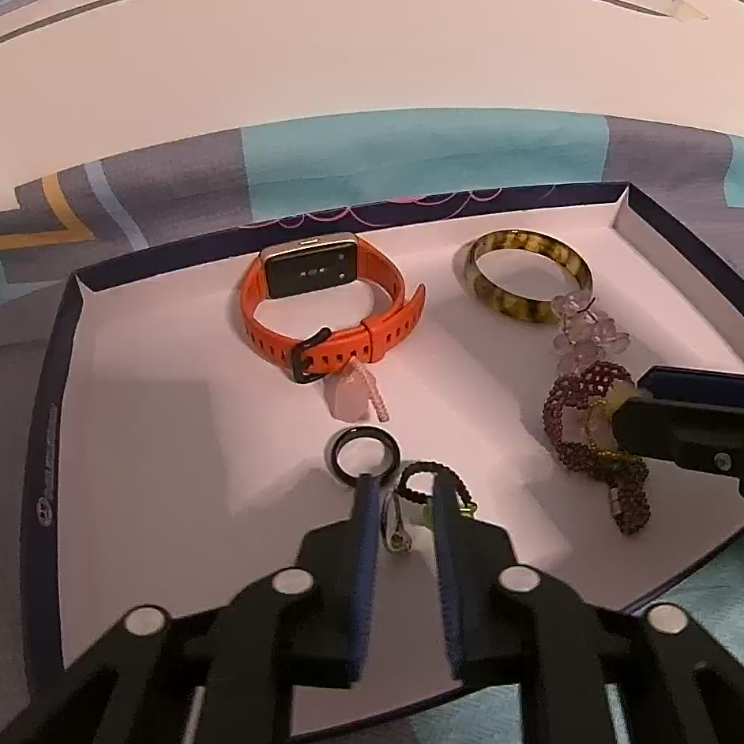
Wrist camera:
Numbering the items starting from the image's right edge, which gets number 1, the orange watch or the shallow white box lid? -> the orange watch
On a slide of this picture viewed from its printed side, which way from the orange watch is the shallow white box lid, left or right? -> left
